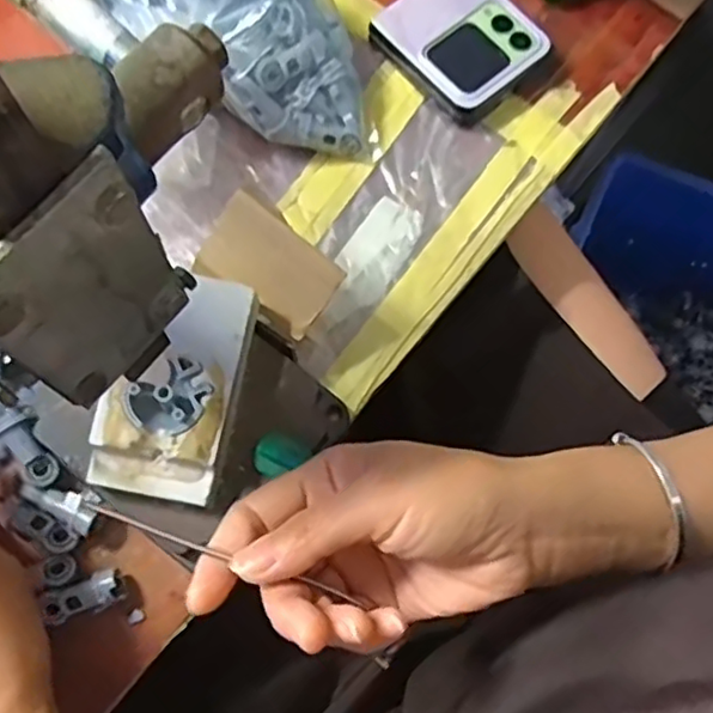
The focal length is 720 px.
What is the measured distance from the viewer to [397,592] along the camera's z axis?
11.10 inches

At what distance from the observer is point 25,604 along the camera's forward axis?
0.311m

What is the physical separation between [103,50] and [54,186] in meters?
0.085

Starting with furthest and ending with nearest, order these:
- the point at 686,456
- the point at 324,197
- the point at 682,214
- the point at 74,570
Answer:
1. the point at 682,214
2. the point at 324,197
3. the point at 74,570
4. the point at 686,456

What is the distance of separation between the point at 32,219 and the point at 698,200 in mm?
976

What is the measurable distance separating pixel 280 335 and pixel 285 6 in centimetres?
19.3

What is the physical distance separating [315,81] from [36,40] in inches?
7.56

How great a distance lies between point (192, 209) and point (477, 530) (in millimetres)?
276

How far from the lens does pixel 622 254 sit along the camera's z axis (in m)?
1.071

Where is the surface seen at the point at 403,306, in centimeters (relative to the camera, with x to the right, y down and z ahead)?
(2.7, -2.8, 41.3)

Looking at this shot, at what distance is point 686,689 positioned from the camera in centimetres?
21.1

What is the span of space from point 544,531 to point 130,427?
0.189 meters

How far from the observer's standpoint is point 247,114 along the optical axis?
1.388 ft

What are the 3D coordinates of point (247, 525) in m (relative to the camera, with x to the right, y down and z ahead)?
(-0.042, 0.065, 0.271)

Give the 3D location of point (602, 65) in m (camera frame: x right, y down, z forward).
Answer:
(0.161, -0.189, 0.483)

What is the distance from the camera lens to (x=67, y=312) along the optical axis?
0.648 ft

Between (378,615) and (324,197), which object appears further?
(324,197)

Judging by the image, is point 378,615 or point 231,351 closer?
point 378,615

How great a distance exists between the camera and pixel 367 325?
0.409m

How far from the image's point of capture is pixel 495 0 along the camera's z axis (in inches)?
18.31

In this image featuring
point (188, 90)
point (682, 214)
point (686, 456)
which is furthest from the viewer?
point (682, 214)

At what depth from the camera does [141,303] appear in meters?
0.231

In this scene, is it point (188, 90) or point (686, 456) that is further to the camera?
point (686, 456)
